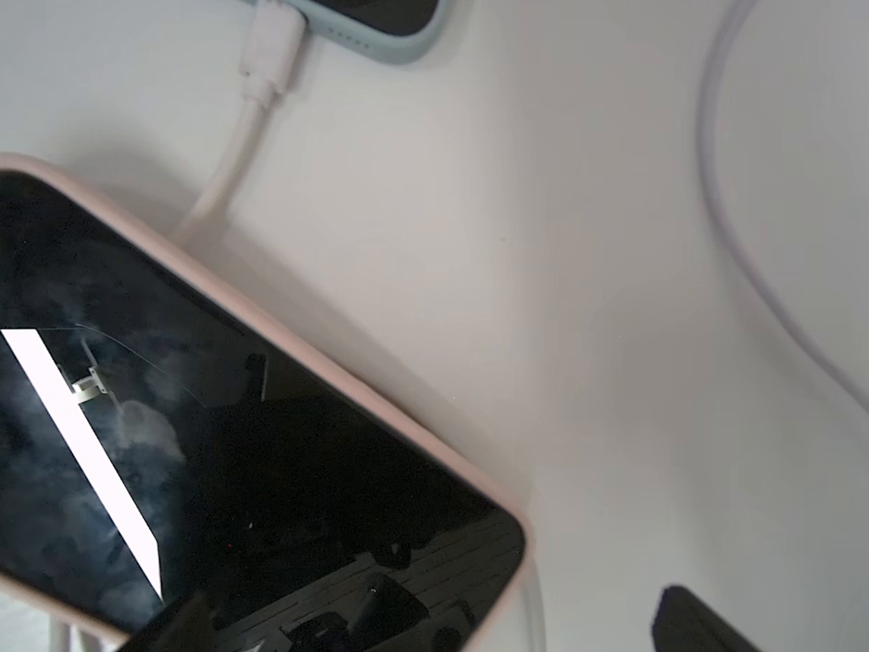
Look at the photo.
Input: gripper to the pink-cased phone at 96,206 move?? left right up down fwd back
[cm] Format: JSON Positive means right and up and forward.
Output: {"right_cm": -7.4, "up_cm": 6.6, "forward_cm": 4.1}
